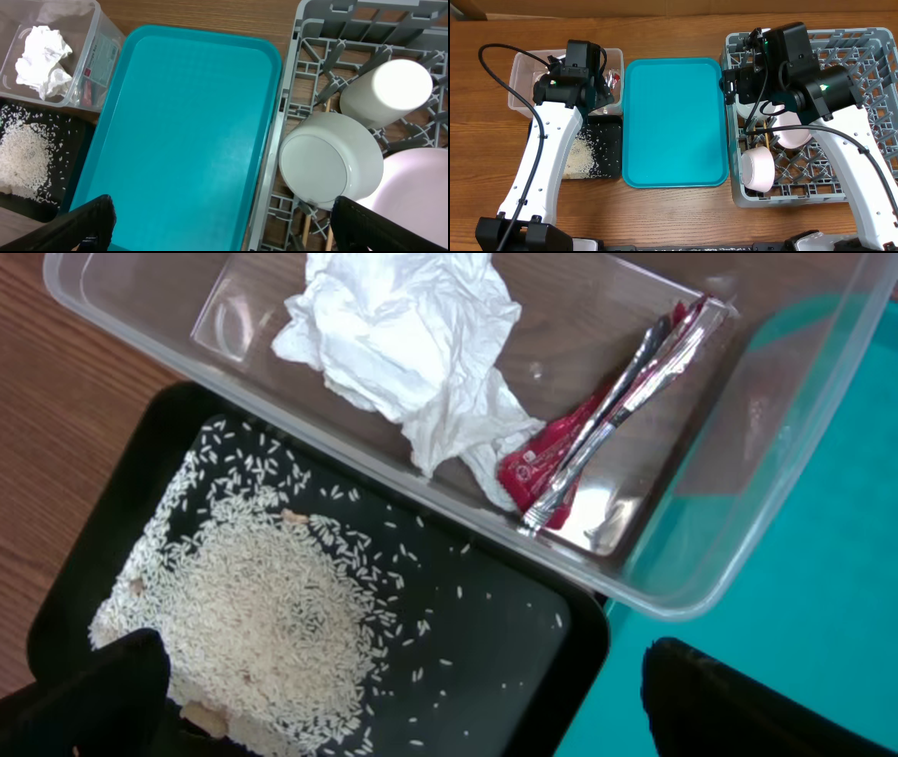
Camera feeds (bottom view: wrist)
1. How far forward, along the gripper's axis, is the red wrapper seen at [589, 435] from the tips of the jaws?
15.9 centimetres.
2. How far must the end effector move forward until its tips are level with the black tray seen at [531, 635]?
14.2 centimetres.
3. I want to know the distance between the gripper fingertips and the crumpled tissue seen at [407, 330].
20.5 centimetres.
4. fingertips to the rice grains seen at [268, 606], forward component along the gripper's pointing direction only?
16.3 centimetres.
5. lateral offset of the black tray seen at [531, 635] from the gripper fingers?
Right: 6.9 centimetres.
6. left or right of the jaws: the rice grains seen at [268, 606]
Left.
